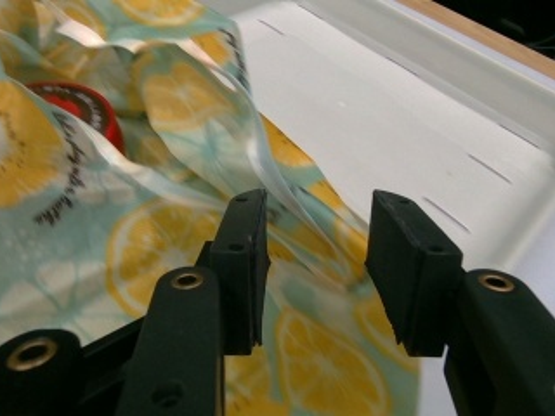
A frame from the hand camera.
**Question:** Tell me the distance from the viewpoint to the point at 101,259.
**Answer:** 157 millimeters or so.

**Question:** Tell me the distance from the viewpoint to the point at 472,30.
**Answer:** 436 millimeters or so.

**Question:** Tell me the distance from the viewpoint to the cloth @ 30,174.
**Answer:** 139 millimeters or so.

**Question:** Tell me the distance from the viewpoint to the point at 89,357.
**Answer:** 62 millimeters or so.

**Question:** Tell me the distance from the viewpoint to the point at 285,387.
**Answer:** 159 millimeters or so.

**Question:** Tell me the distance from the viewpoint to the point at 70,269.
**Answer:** 152 millimeters or so.

